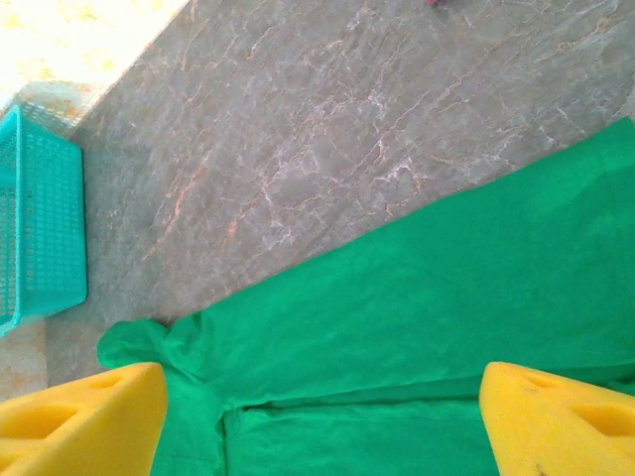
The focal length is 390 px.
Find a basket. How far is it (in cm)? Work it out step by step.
Position in the image: (43, 235)
Edges: (43, 128), (43, 315)
Span in the image = 315 − 128 = 187 px
Actual span ≈ 29.9 cm
Distance = focal length × actual span ÷ span in the image = 390 × 29.9 ÷ 187 = 62.4 cm
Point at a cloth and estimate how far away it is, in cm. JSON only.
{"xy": [340, 366], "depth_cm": 32.9}
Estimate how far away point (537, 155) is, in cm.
26.1
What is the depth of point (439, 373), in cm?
28.2
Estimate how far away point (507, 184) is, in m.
0.266
